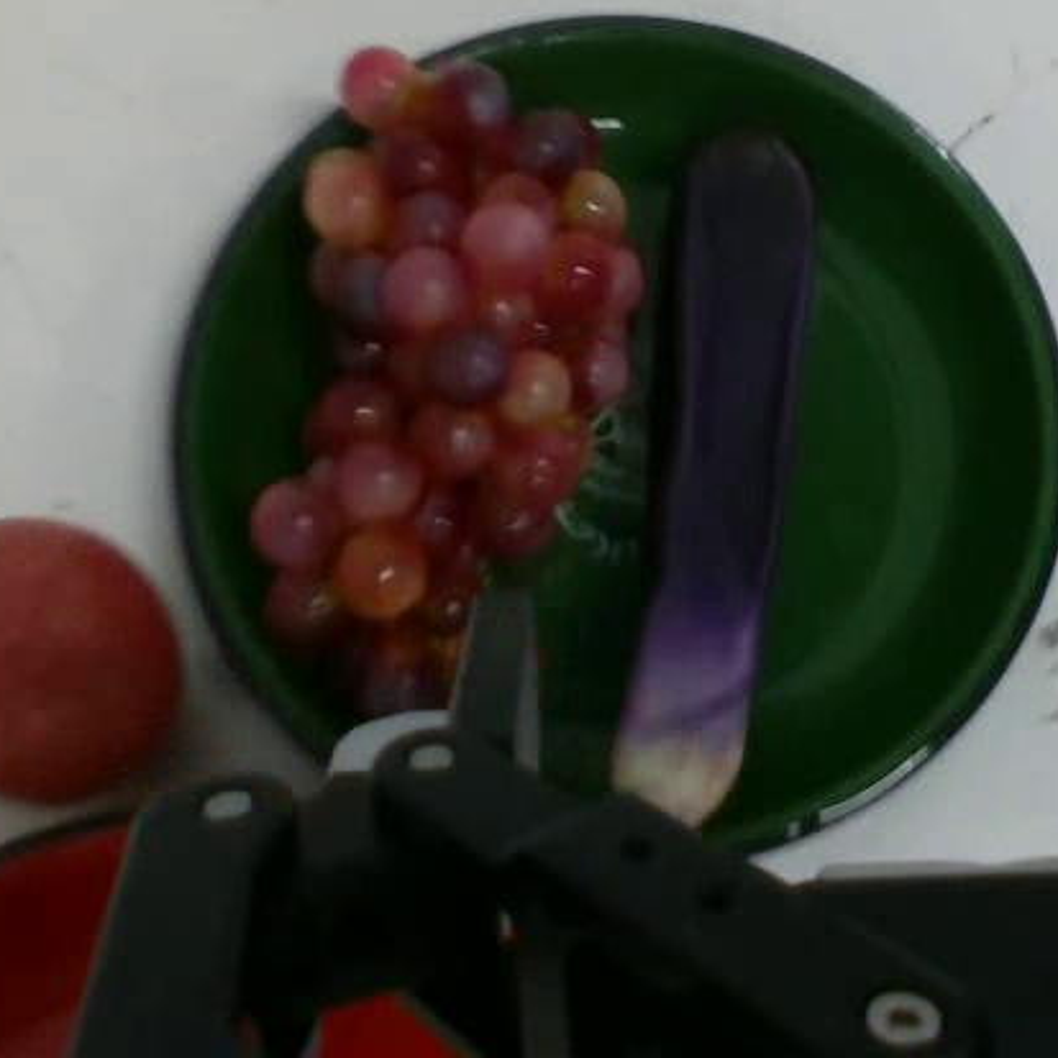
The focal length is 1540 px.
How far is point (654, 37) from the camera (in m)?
0.425
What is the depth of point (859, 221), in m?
0.429
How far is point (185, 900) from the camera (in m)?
0.114
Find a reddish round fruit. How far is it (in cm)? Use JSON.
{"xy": [37, 654], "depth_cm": 34.0}
